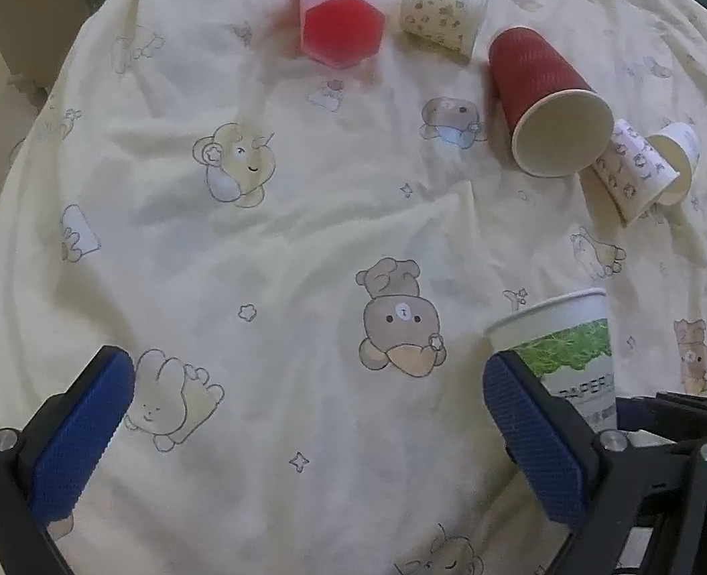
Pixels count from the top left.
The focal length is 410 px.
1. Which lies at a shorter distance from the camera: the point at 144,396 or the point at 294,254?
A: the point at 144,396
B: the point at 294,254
A
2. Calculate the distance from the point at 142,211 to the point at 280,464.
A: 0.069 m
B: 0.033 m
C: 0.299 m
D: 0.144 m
D
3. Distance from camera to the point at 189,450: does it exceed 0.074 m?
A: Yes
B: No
A
